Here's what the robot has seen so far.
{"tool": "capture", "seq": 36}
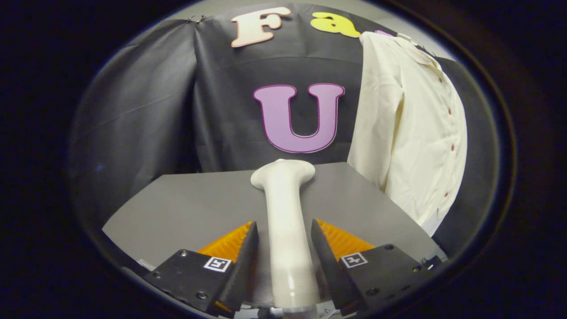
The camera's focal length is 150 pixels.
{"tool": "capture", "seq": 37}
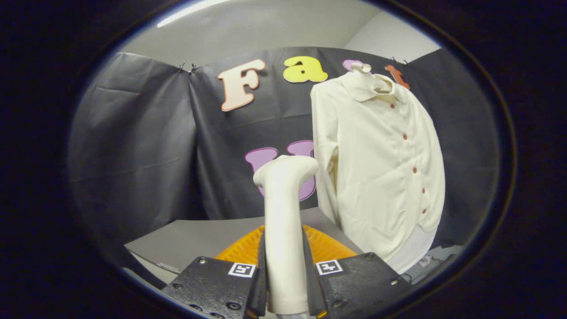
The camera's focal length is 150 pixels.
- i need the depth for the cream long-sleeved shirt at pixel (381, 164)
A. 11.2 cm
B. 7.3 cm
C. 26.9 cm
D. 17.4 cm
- C.
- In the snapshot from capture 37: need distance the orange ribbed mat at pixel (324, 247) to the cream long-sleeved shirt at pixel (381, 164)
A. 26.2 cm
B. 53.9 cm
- A.
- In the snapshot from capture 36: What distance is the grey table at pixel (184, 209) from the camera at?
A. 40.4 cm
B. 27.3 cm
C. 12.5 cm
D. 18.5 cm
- D.
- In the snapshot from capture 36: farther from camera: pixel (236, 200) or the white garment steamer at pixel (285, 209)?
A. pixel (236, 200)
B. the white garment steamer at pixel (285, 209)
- A.
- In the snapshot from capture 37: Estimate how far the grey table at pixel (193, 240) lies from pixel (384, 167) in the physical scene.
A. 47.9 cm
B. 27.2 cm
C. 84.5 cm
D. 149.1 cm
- A.
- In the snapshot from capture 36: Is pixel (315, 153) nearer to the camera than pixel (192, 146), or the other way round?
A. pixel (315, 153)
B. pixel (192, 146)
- B.
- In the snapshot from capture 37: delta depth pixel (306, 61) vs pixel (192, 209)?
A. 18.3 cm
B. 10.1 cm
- A.
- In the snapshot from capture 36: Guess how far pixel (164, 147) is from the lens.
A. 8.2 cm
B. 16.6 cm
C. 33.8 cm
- C.
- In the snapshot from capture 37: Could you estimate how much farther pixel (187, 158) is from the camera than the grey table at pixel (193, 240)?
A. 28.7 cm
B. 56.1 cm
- A.
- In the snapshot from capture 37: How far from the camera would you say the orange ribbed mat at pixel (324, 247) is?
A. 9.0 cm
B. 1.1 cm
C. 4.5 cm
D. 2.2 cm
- A.
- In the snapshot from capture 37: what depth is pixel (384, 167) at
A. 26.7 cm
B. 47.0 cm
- A.
